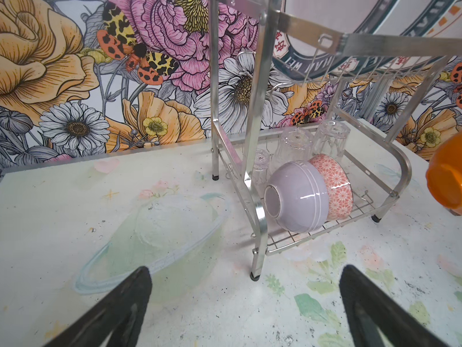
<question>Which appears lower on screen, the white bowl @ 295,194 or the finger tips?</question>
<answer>The finger tips.</answer>
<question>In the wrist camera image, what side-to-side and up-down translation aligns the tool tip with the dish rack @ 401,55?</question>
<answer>Right 11.0 cm; up 9.1 cm.</answer>
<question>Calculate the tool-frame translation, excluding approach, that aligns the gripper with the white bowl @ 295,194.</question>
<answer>Right 7.4 cm; down 7.4 cm.</answer>
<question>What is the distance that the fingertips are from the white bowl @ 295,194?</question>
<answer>20.5 cm.</answer>
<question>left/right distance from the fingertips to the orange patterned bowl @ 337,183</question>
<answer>Right 14.5 cm.</answer>
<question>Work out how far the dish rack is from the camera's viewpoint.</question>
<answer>13.6 cm.</answer>
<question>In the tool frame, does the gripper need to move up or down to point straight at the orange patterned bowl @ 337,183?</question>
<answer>Down.</answer>
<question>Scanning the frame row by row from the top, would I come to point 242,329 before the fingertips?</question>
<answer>No.</answer>
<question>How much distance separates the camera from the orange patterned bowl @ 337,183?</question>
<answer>30.4 cm.</answer>
